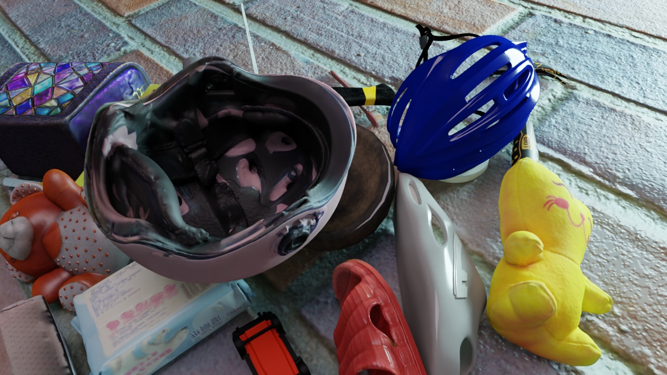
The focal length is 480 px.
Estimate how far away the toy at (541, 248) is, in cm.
48.8
